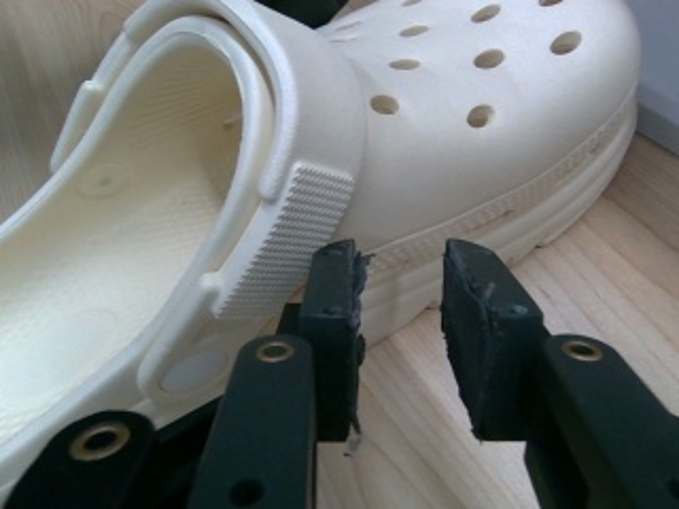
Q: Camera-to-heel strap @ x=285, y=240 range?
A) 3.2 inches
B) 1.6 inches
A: A)
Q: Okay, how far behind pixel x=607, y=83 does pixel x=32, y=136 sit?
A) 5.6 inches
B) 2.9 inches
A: A)
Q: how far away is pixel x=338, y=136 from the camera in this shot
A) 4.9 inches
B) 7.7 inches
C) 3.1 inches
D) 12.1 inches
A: C)
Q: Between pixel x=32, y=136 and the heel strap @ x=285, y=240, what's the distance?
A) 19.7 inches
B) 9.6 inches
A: B)
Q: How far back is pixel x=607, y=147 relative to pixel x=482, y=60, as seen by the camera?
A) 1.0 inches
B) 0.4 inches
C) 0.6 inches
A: A)
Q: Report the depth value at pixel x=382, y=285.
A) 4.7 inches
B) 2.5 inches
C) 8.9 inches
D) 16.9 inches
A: A)
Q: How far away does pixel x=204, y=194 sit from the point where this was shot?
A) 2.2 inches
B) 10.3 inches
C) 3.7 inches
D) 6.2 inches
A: D)
